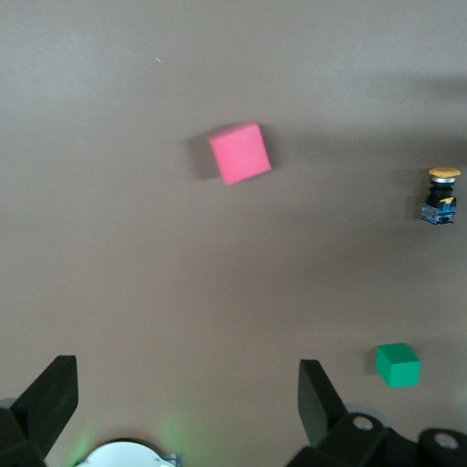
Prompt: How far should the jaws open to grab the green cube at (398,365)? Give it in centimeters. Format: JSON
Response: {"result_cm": 6.9}

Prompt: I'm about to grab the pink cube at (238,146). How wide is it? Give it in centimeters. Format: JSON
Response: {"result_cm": 6.2}

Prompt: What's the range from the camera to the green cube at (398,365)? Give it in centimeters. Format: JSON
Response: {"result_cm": 61.0}

